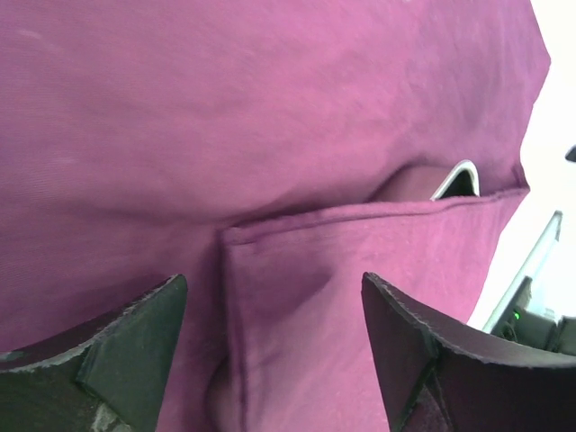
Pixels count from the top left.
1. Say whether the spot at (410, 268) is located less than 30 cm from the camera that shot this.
yes
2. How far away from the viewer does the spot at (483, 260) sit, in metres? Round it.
Its depth is about 0.30 m.
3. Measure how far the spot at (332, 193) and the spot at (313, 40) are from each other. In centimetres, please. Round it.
The distance is about 8 cm.
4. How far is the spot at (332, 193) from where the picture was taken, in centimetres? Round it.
21 cm, roughly.
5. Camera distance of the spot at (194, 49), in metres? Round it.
The depth is 0.14 m.
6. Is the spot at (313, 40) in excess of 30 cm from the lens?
no
